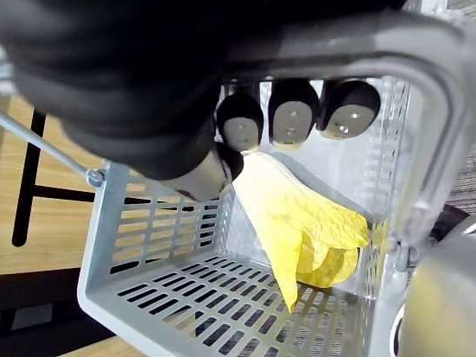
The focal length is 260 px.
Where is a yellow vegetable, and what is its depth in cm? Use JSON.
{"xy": [312, 236], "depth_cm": 31.1}
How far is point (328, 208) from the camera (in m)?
0.314
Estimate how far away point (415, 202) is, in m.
0.083
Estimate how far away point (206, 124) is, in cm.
7.2
